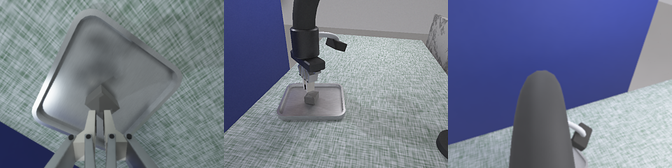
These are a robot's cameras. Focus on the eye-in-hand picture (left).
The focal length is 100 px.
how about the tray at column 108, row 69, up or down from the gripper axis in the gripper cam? up
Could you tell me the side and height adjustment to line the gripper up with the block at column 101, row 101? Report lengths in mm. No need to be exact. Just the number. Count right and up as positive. +3, +14
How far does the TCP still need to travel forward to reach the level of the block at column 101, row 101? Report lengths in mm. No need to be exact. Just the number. 16
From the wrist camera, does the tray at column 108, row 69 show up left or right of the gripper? right
